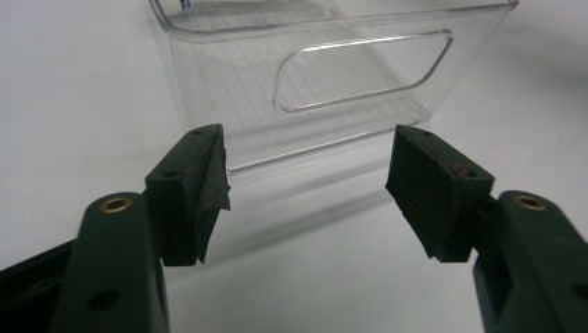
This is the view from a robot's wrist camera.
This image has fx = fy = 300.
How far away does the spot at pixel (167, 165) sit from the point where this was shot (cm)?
It's 7.8 cm away.
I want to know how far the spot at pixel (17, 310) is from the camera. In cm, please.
5.8 cm from the camera.
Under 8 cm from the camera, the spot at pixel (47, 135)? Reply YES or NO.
NO
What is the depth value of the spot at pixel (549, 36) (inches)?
Depth: 11.9 in.
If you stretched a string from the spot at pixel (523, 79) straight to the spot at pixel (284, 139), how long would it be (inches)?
Looks like 8.6 in.
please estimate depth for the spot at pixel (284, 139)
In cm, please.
17.1 cm or so.
